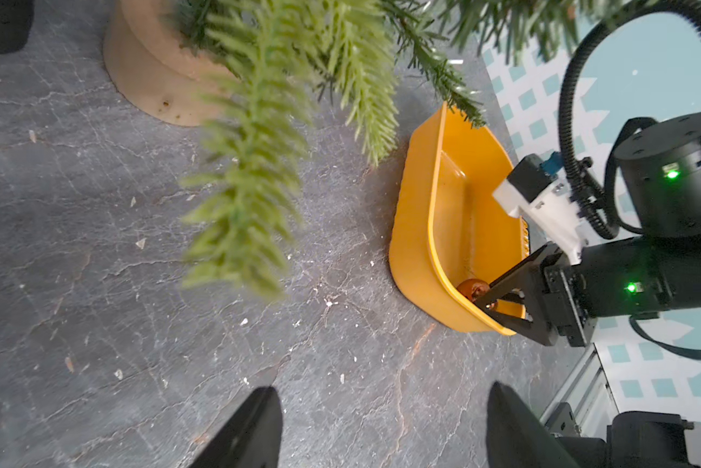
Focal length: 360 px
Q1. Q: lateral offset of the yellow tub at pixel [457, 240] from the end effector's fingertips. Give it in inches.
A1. Right: 4.2 in

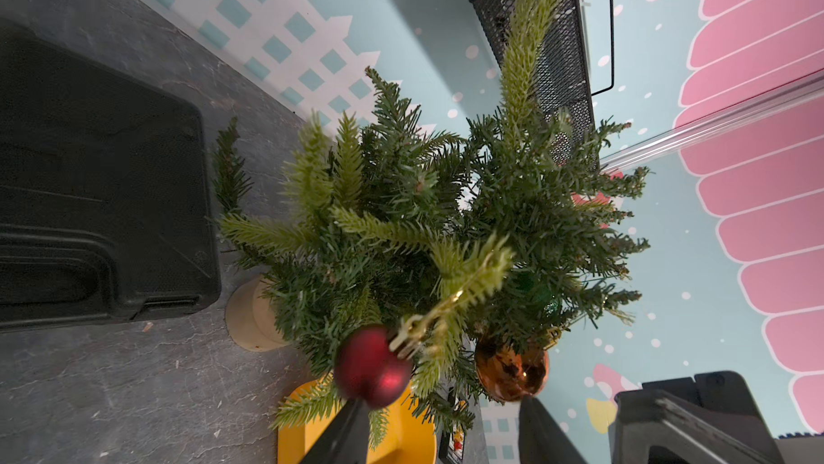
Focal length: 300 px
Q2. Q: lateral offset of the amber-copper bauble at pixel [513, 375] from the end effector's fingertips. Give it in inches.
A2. Right: 1.8 in

